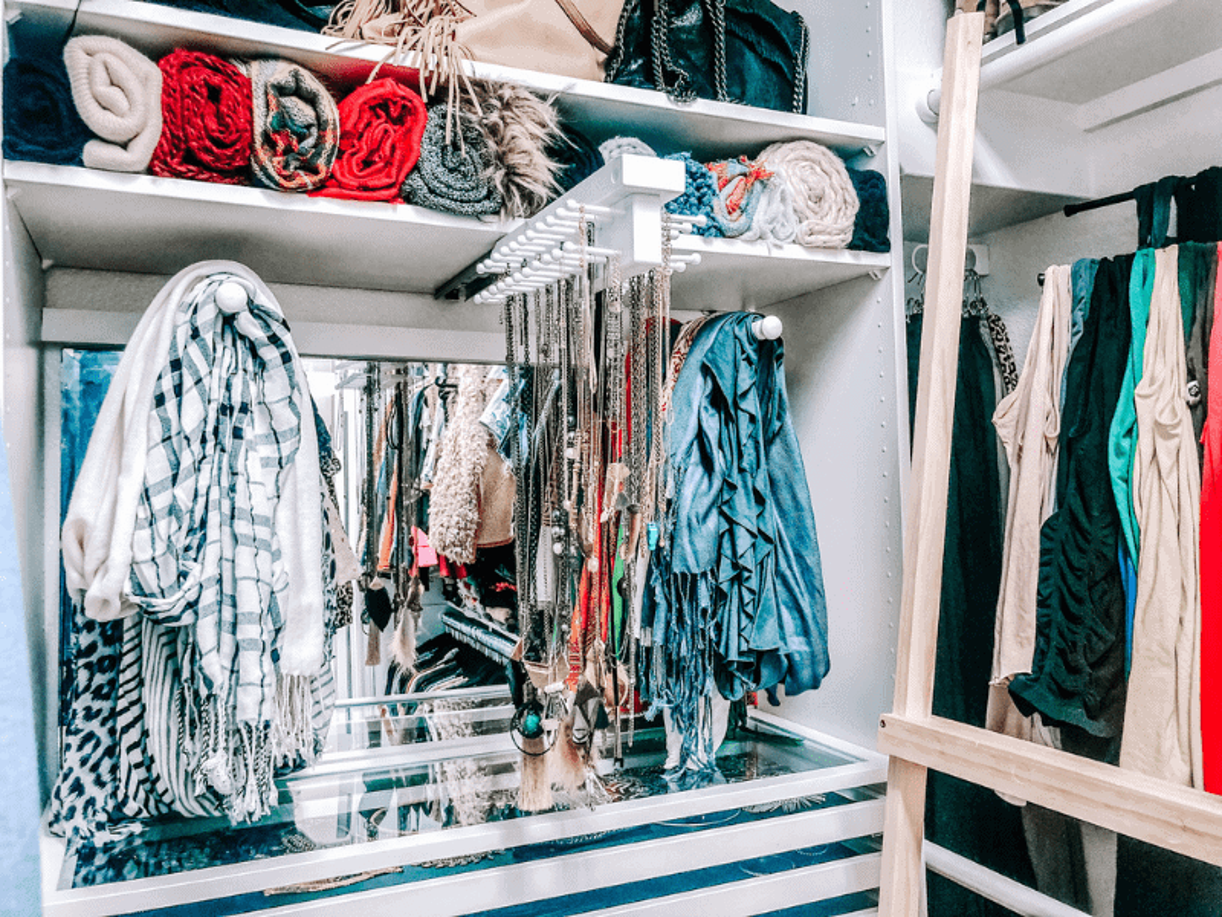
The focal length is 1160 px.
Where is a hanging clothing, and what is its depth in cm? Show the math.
Location: (1166, 554)
Edge pixels: (1166, 251), (1166, 778)
Apparent size = 778 − 251 = 527 px
Actual size ≈ 58.7 cm
Depth = focal length × actual size ÷ apparent size = 1160 × 58.7 ÷ 527 = 129.2 cm
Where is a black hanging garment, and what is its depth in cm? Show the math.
Location: (1083, 535)
Edge pixels: (1070, 723), (1106, 260)
Apparent size = √((1106 − 1070)² + (723 − 260)²) = 464 px
Actual size ≈ 55.3 cm
Depth = focal length × actual size ÷ apparent size = 1160 × 55.3 ÷ 464 = 138.2 cm
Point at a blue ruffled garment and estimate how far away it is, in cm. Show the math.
Location: (733, 537)
Edge pixels: (706, 742), (740, 314)
Apparent size = √((740 − 706)² + (742 − 314)²) = 429 px
Actual size ≈ 55.2 cm
Depth = focal length × actual size ÷ apparent size = 1160 × 55.2 ÷ 429 = 149.3 cm
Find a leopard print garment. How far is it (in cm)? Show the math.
Location: (90, 732)
Edge pixels: (81, 836), (100, 622)
Apparent size = √((100 − 81)² + (836 − 622)²) = 215 px
Actual size ≈ 23.9 cm
Depth = focal length × actual size ÷ apparent size = 1160 × 23.9 ÷ 215 = 128.9 cm
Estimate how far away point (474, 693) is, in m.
1.665
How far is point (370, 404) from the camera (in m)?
1.597
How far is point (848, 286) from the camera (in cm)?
164.1
